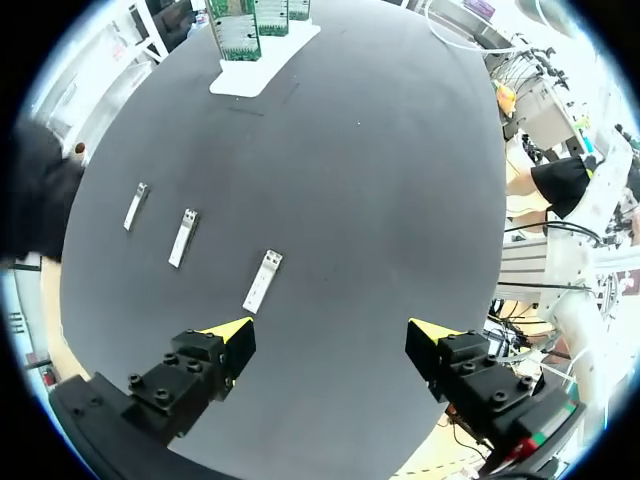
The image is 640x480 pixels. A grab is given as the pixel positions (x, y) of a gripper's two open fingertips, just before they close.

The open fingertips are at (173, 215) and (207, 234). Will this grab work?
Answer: Yes

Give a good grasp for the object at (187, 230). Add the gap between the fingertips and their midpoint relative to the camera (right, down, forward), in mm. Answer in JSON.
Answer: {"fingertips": [[166, 221], [212, 237]], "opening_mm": 63, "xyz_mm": [-141, -15, 173]}

